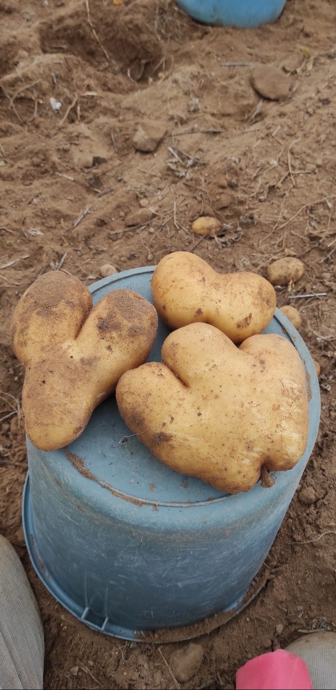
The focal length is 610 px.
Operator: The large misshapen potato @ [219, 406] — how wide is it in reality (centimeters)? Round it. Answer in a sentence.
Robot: In reality, the large misshapen potato @ [219, 406] is 15 cm wide.
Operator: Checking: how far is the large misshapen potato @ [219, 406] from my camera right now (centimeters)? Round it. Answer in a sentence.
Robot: The large misshapen potato @ [219, 406] has a depth from the camera of 47 cm.
